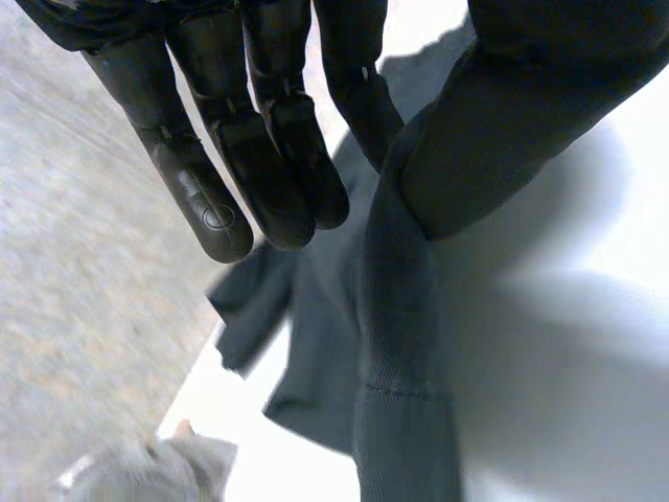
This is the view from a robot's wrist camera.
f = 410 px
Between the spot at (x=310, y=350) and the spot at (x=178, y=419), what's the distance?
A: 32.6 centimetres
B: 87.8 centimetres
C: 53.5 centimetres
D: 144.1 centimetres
A
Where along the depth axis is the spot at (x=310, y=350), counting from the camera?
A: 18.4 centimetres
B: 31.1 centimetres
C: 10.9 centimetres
B
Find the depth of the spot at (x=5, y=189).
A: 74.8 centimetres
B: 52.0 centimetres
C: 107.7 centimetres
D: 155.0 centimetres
B
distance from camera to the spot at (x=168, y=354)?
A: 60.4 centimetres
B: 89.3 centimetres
A
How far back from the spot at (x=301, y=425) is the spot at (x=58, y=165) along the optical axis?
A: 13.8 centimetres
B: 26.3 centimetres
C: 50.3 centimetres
B
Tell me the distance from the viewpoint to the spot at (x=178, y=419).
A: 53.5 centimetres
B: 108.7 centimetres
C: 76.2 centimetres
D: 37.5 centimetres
A
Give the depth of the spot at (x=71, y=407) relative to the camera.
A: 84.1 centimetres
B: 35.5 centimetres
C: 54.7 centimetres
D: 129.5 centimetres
C
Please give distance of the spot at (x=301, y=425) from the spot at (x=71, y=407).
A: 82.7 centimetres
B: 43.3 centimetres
B
